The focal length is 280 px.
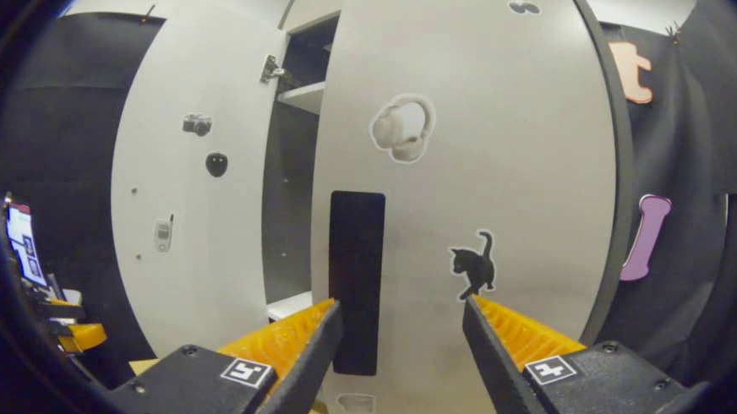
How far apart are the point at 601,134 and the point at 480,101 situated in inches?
4.78

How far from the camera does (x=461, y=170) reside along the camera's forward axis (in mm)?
201

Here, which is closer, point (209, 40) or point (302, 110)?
point (209, 40)

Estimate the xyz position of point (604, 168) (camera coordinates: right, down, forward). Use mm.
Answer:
(206, -36, 168)

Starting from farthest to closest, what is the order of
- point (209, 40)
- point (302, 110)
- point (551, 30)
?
point (302, 110), point (209, 40), point (551, 30)

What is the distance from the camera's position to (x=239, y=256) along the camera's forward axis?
0.41 metres

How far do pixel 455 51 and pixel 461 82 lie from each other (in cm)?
3.7

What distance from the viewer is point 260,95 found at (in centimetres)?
40.8

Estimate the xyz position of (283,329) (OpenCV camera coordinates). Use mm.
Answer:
(-44, 69, 118)

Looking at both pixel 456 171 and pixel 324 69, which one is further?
pixel 324 69

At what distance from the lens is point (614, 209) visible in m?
0.17

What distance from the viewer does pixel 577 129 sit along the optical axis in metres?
0.17

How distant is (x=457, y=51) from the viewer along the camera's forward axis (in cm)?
19.5

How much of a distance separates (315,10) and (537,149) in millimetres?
489

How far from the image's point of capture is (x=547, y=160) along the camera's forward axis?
184 millimetres

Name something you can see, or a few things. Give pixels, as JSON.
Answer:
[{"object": "door handle", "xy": [357, 281]}]

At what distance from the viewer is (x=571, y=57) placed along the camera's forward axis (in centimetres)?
16.7

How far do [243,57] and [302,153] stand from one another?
25.2cm
